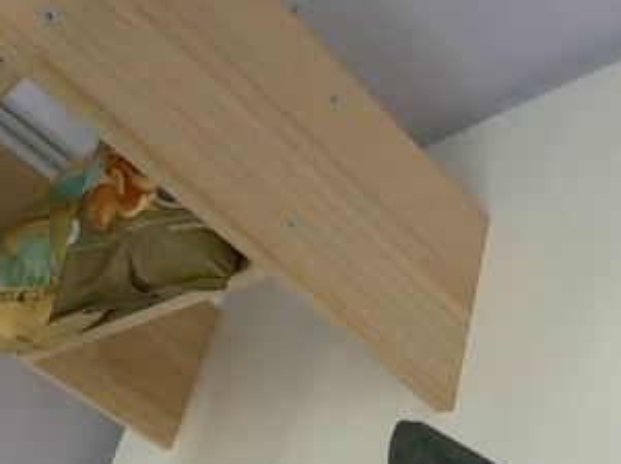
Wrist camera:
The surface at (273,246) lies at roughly 560 mm from the camera.
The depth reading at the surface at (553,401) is 599 mm.
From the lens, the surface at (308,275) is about 579 mm away.
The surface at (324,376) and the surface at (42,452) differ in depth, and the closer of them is the surface at (324,376).
